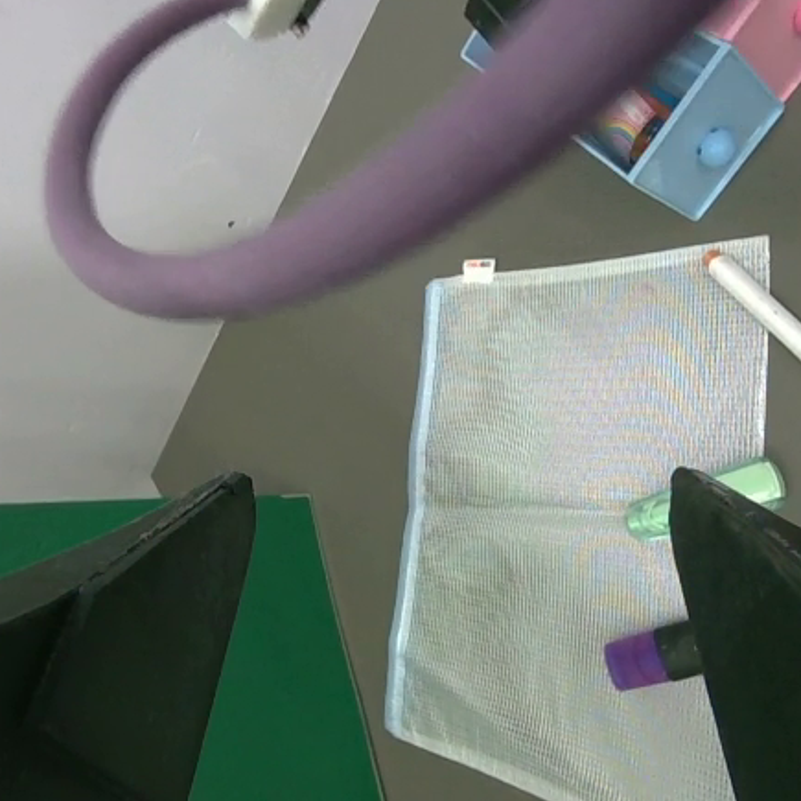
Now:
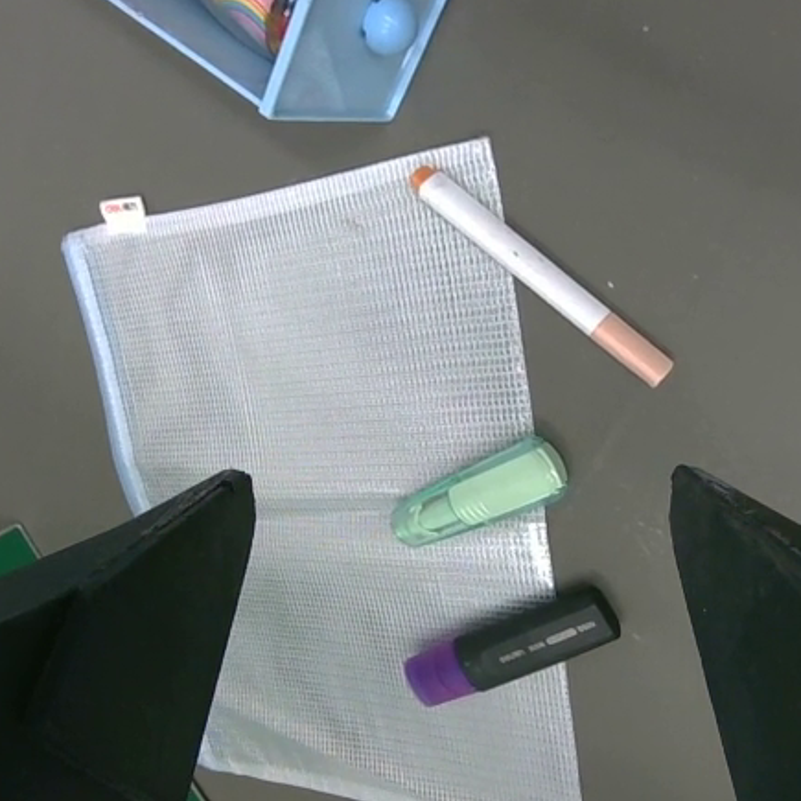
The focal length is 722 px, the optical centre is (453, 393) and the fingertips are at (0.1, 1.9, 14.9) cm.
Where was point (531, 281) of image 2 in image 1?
[783, 335]
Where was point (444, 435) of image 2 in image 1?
[687, 452]
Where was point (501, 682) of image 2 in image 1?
[693, 673]
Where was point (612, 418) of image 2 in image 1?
out of view
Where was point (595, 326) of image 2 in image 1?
out of view
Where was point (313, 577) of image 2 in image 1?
[544, 563]
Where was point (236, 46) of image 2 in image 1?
[609, 154]
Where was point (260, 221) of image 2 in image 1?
[579, 282]
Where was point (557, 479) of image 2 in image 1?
[775, 495]
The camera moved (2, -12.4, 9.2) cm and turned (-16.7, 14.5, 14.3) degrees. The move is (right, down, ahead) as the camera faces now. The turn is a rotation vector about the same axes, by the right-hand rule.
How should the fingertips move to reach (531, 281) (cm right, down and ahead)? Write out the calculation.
Match in image 1: (783, 335)
Lens distortion: small
Without the rotation = (783, 335) rotated by (16.7, -14.5, -14.3) degrees = (549, 66)
Disparity in y = 66 − 281 = -215 px
Pixels from centre = 66 − 393 = -327 px
Depth = (focal length × move down − pixels from centre × move ahead) / disparity = (722 × (-12.4) − (-327) × 9.2) / (-215) = (-8952.8 − (-3008.4)) / (-215) = -5944.4 / (-215) = 27.6 cm
Right of the camera = (x − centre x) × depth / focal length = (531 − 453) × 27.6 / 722 = 3.0 cm
Down from the camera = (y − centre y) × depth / focal length = (281 − 393) × 27.6 / 722 = -4.3 cm
Offset = (right, down, depth) − fingertips = (3.0, -4.3, 27.6) − (0.1, 1.9, 14.9) = (2.9, -6.2, 12.7) cm
If I closed now, would that point be between the fingertips? no
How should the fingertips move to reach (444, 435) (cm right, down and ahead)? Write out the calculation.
Match in image 1: (687, 452)
Lens distortion: small
Without the rotation = (687, 452) rotated by (16.7, -14.5, -14.3) degrees = (482, 206)
Disparity in y = 206 − 435 = -229 px
Pixels from centre = 206 − 393 = -187 px
Depth = (focal length × move down − pixels from centre × move ahead) / disparity = (722 × (-12.4) − (-187) × 9.2) / (-229) = (-8952.8 − (-1720.4)) / (-229) = -7232.4 / (-229) = 31.6 cm
Right of the camera = (x − centre x) × depth / focal length = (444 − 453) × 31.6 / 722 = -0.4 cm
Down from the camera = (y − centre y) × depth / focal length = (435 − 393) × 31.6 / 722 = 1.8 cm
Offset = (right, down, depth) − fingertips = (-0.4, 1.8, 31.6) − (0.1, 1.9, 14.9) = (-0.5, -0.1, 16.7) cm
If I closed now, would that point be between the fingertips? no
